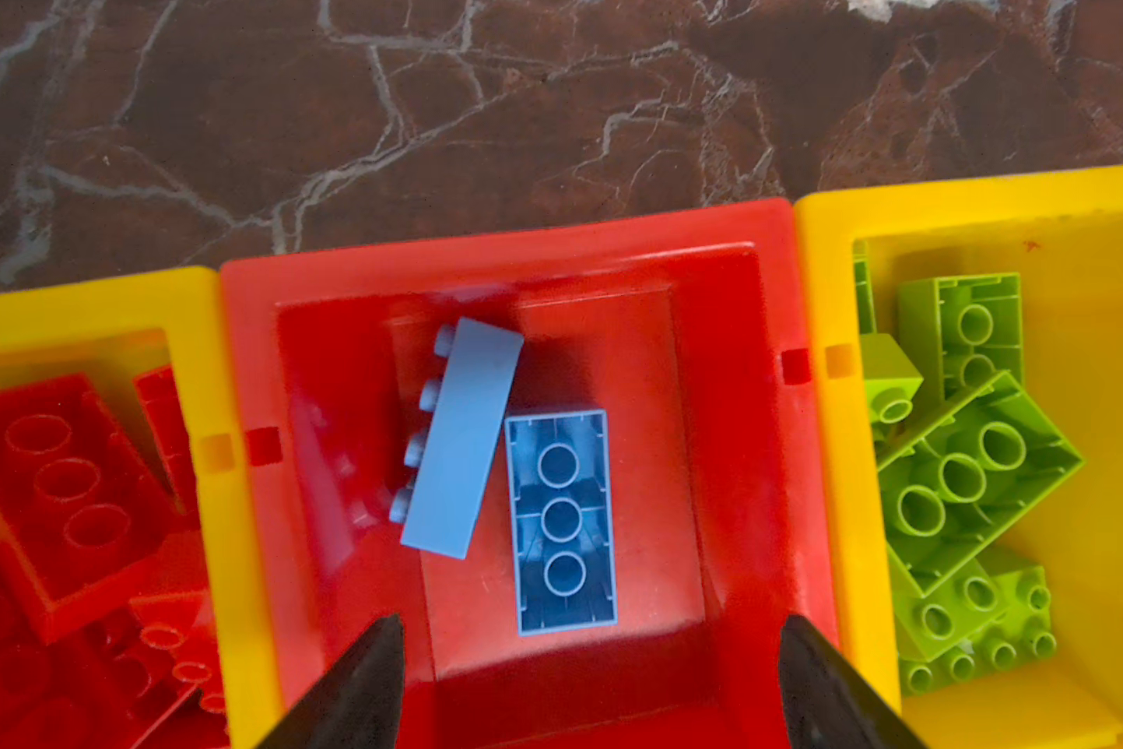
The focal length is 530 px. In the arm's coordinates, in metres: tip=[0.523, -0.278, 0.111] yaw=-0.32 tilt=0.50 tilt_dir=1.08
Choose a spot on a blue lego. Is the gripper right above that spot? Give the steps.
Blue lego: at (554, 444)
Where the gripper would land: (563, 529)
Gap right in the picture ≈ -0.003 m
Gap up in the picture ≈ 0.025 m
Picture right, in the arm's axes = (cos(yaw), sin(yaw)) = (cos(-0.32), sin(-0.32)) = (0.949, -0.315)
Picture up, in the arm's axes = (-sin(yaw), cos(yaw)) = (0.315, 0.949)
Move = gap right · picture right + gap up · picture up = -0.003 · (0.949, -0.315) + 0.025 · (0.315, 0.949) = (0.005, 0.025) m
New position = tip + move = (0.523, -0.278) + (0.005, 0.025) = (0.528, -0.253) m
Length of the move = √(0.005² + 0.025²) = 0.025 m
Lined up (within 0.02 m)? 0.025 ≥ 0.02, so no
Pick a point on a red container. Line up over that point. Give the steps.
Red container: at (626, 719)
Where the gripper would land: (563, 529)
Gap right in the picture ≈ 0.024 m
Gap up in the picture ≈ -0.072 m
Picture right, in the arm's axes = (cos(yaw), sin(yaw)) = (cos(-0.32), sin(-0.32)) = (0.949, -0.315)
Picture up, in the arm's axes = (-sin(yaw), cos(yaw)) = (0.315, 0.949)
Move = gap right · picture right + gap up · picture up = 0.024 · (0.949, -0.315) + (-0.072) · (0.315, 0.949) = (0.000, -0.076) m
New position = tip + move = (0.523, -0.278) + (0.000, -0.076) = (0.523, -0.354) m
Length of the move = √(0.000² + (-0.076)²) = 0.076 m
Lined up to begin with (within 0.02 m)? 0.076 ≥ 0.02, so no
